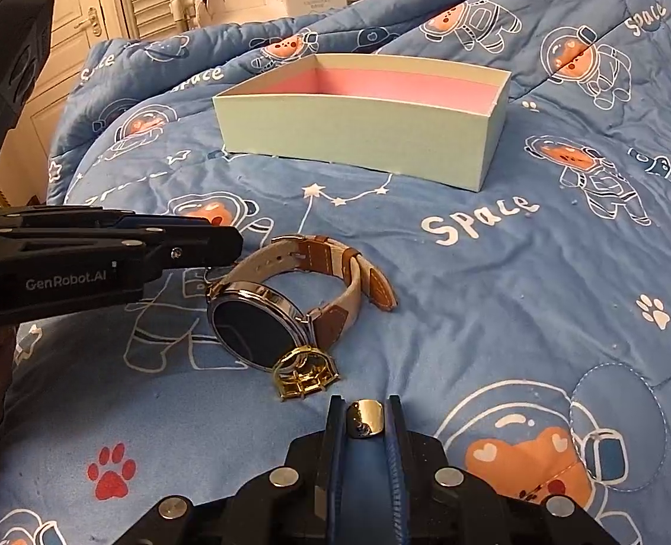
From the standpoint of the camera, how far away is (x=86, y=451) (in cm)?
10.1

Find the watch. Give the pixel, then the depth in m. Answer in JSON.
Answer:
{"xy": [269, 321], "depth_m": 0.120}

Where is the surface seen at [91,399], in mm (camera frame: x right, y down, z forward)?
(-102, 48, 119)

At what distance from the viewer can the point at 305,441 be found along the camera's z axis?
9.2cm

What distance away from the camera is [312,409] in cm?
11.7

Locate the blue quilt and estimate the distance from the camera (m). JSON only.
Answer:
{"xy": [542, 298], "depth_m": 0.139}

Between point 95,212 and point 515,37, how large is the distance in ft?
1.307

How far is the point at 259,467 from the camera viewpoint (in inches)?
3.98

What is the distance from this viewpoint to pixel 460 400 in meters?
0.113

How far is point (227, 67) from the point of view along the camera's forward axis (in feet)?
1.255

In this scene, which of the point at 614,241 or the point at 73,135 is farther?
the point at 73,135

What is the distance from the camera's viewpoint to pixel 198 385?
0.125 m

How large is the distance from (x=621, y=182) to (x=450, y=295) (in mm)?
188

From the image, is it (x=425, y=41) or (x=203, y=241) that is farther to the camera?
(x=425, y=41)

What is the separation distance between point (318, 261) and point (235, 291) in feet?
0.169

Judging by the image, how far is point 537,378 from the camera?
0.377 ft

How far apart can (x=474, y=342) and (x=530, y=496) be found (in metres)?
0.061

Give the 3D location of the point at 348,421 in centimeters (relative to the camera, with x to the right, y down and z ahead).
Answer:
(0.4, 4.9, 11.3)

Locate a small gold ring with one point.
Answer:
(368, 417)

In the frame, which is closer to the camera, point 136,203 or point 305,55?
point 136,203
